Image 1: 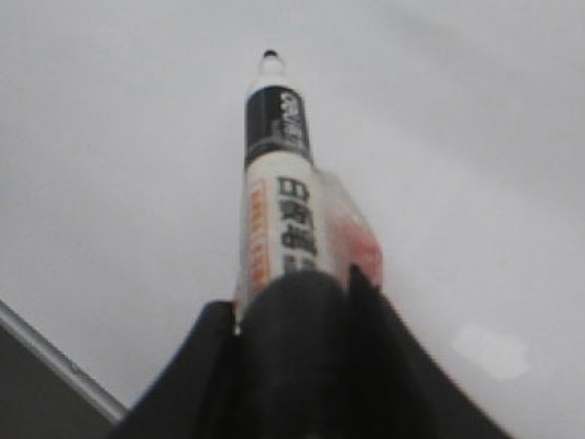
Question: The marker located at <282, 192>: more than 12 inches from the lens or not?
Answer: No

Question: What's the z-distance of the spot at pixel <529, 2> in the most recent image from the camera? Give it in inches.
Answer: Looks like 9.9 inches.

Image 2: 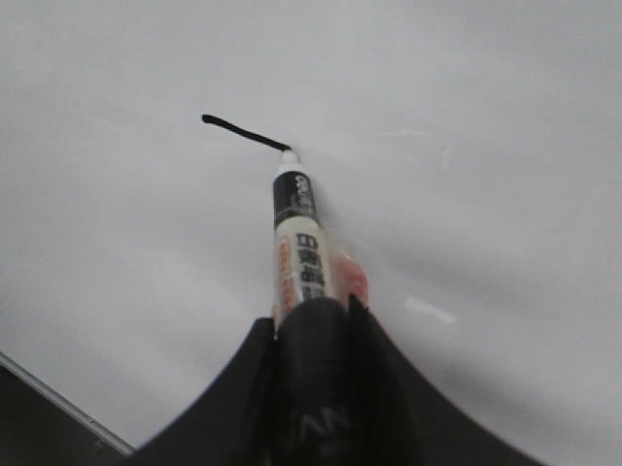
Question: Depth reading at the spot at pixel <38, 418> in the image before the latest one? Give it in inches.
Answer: It's roughly 46.2 inches from the lens.

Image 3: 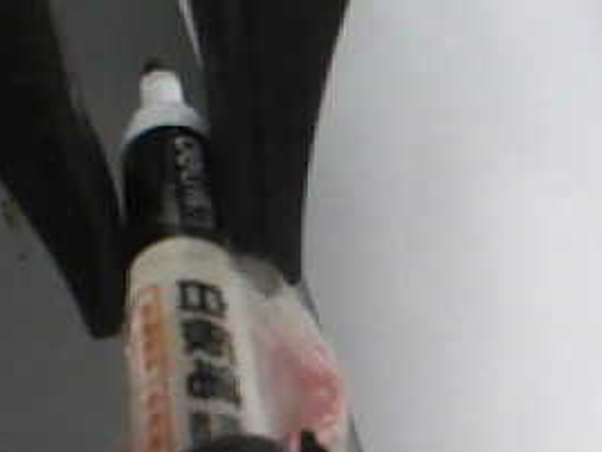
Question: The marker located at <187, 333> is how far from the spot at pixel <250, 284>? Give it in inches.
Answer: approx 0.8 inches

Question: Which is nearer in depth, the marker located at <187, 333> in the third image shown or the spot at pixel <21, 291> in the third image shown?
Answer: The marker located at <187, 333> in the third image shown.

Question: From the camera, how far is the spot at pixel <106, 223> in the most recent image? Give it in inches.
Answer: 6.0 inches, roughly.

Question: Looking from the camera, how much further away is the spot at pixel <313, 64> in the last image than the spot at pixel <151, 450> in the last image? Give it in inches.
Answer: Around 1.0 inches, I think.

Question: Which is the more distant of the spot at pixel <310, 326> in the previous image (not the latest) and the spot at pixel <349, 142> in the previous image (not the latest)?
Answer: The spot at pixel <349, 142> in the previous image (not the latest) is farther.

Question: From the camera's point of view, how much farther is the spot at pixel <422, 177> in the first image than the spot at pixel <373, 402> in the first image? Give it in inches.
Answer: It's 8.3 inches deeper.

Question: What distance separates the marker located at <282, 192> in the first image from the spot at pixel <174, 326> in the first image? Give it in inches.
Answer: Around 11.4 inches, point to point.

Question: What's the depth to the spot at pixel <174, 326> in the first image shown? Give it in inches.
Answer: About 16.2 inches.

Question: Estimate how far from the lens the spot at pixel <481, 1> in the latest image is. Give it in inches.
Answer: Somewhere near 15.2 inches.

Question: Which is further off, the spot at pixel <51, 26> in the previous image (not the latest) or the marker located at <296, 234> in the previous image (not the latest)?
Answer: The spot at pixel <51, 26> in the previous image (not the latest) is the farther one.

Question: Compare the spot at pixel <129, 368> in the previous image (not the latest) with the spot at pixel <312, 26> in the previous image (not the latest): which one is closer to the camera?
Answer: Should be the spot at pixel <312, 26> in the previous image (not the latest).

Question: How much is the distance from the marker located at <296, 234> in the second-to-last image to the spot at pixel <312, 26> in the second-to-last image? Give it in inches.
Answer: Best guess: 3.1 inches.

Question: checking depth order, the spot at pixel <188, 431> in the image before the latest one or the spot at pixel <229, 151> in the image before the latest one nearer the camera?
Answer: Should be the spot at pixel <188, 431> in the image before the latest one.

